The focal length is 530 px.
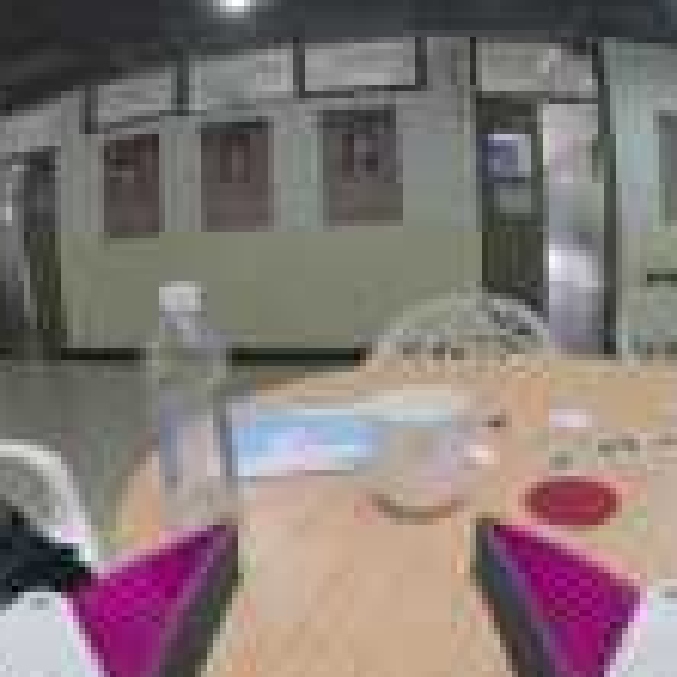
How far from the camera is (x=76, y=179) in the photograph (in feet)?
14.516

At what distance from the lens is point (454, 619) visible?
12.21 inches

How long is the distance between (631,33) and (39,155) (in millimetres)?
5385

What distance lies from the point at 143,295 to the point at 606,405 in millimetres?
4444

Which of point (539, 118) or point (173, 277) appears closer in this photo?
point (539, 118)

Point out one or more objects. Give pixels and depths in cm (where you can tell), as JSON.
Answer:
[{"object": "magenta coaster-like disc", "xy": [576, 509], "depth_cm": 42.9}, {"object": "clear plastic water bottle", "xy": [186, 393]}, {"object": "white cup", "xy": [423, 454], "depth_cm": 42.6}, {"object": "round wooden table", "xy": [356, 612], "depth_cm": 32.6}, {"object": "paper", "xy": [301, 442], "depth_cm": 63.7}]

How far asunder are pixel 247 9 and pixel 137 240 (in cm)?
228.6

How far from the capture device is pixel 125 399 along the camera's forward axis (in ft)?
12.066

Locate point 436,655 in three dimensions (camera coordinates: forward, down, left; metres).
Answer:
(0.276, 0.191, -0.057)

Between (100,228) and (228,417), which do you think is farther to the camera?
(100,228)

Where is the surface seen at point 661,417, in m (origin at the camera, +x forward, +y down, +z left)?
(0.615, 0.109, -0.431)

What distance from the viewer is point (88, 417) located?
10.786 ft

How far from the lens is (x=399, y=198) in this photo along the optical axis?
13.156ft

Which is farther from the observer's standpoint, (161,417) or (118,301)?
(118,301)

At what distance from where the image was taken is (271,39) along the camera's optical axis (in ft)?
11.723

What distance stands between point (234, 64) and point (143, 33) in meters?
1.016

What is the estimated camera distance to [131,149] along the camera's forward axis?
4271 mm

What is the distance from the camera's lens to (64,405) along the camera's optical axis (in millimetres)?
3571
